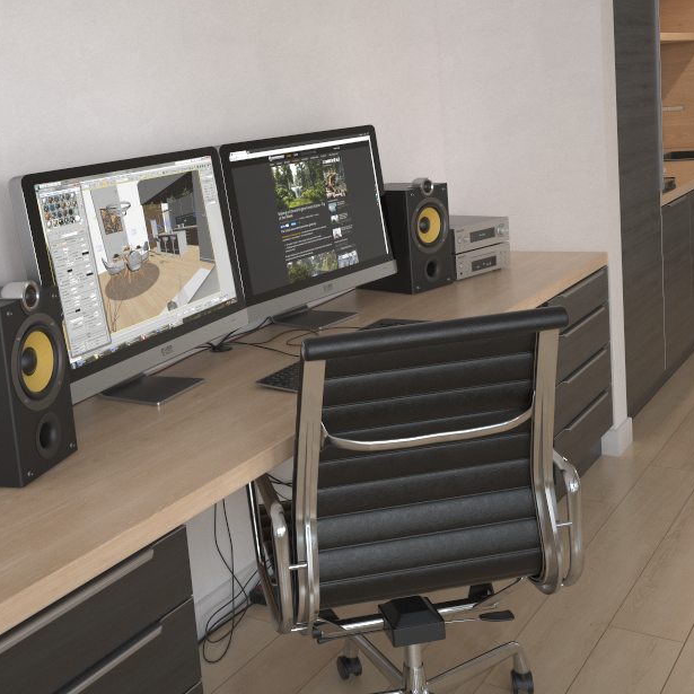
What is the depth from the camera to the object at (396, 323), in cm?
265.7
